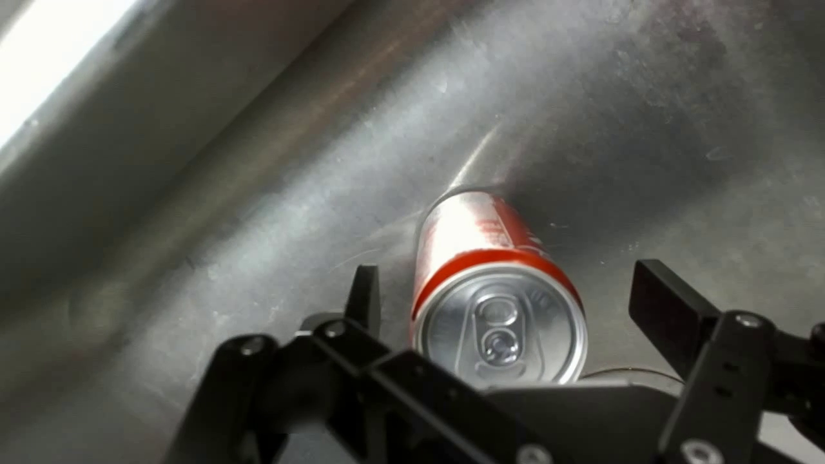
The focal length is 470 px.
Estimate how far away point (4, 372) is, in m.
0.188
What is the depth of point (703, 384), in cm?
8.9
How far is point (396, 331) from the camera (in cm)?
25.0
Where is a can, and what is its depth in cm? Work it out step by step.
Location: (499, 290)
Edge pixels: (414, 292), (571, 283)
Span in the image = √((571 − 414)² + (292 − 283)²) = 157 px
Real span ≈ 4.9 cm
Distance from the camera = focal length × real span / span in the image = 470 × 4.9 / 157 = 14.7 cm
